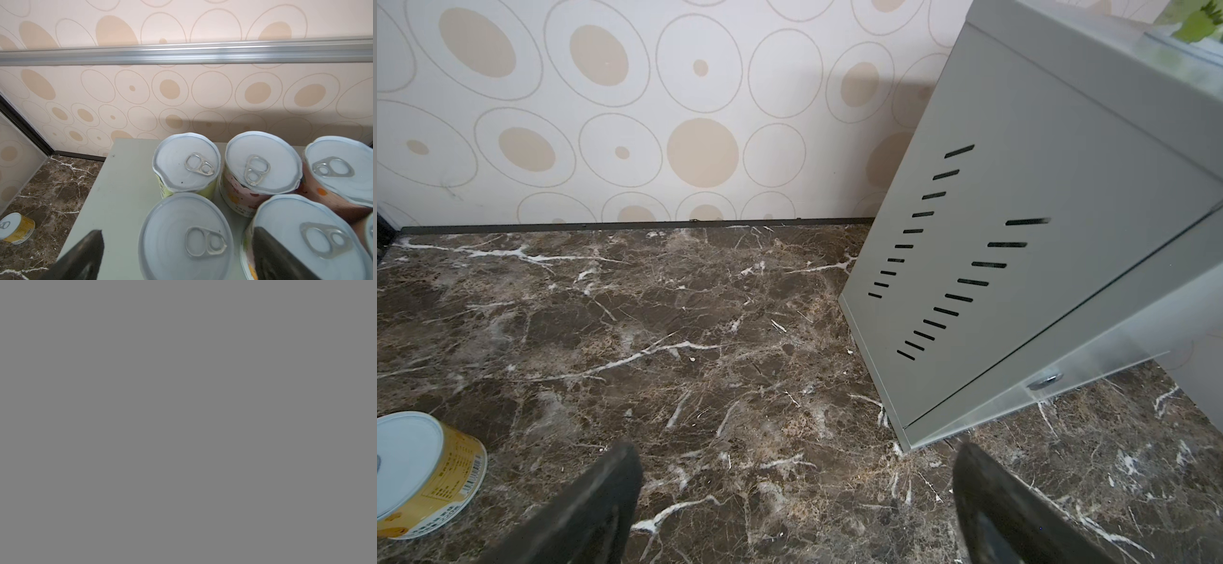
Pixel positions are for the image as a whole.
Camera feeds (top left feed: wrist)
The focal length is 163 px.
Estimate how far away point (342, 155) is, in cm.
16.4
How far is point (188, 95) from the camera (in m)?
0.446
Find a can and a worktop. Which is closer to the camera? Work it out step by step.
Can: at (184, 241), depth: about 13.0 cm
Worktop: at (116, 201), depth: about 22.1 cm
Comparison: 13.0 < 22.1
Answer: can
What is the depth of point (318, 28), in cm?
28.7
